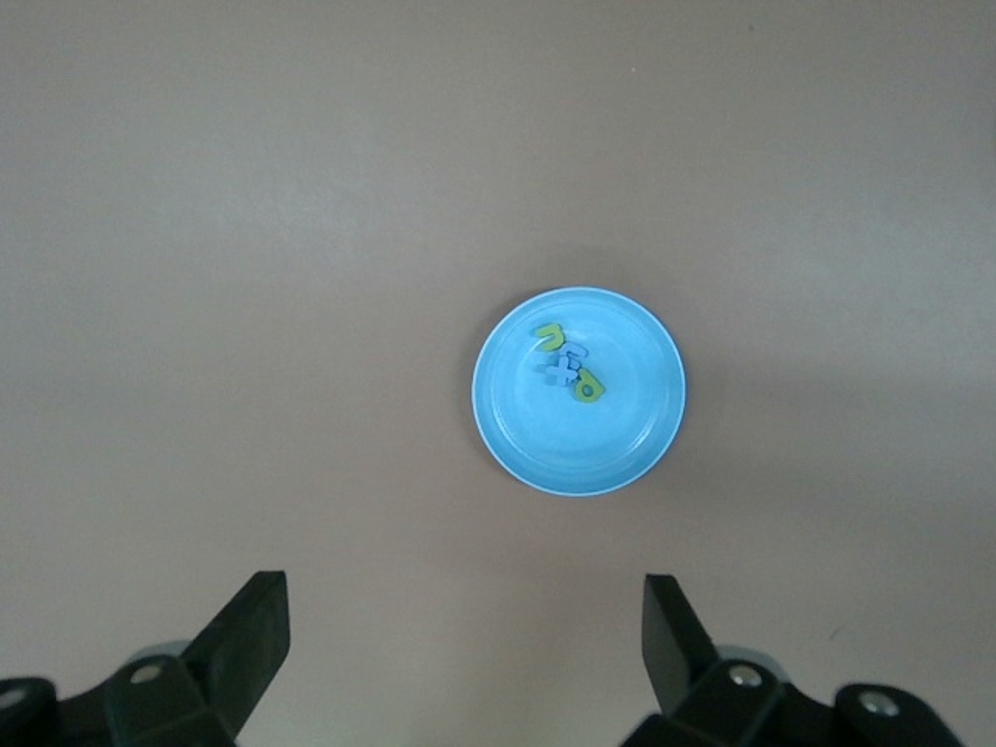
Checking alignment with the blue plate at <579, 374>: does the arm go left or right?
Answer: right
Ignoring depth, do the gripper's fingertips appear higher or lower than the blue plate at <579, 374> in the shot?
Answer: lower
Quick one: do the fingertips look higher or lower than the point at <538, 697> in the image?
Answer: higher
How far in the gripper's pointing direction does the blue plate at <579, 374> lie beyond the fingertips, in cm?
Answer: 41.7
